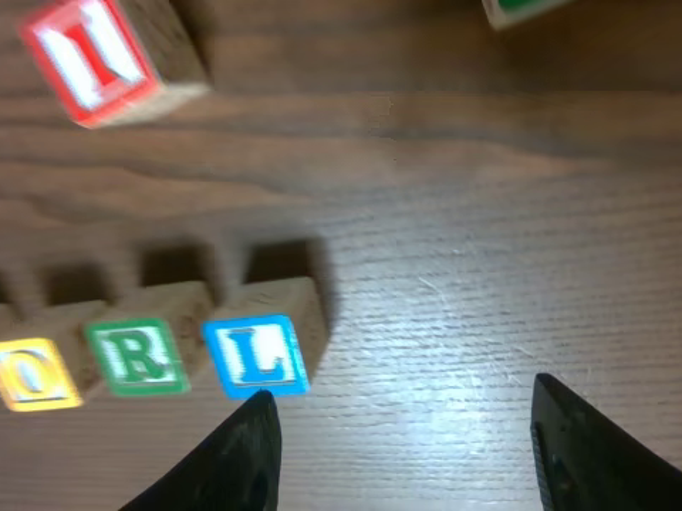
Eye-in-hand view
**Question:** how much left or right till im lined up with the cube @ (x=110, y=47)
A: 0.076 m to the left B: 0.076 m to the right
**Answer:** A

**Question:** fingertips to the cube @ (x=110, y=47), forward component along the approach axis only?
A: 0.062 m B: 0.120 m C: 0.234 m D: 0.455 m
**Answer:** A

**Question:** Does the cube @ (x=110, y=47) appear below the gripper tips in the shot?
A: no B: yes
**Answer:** A

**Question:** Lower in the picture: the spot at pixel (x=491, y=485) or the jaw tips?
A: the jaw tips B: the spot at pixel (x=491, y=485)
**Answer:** B

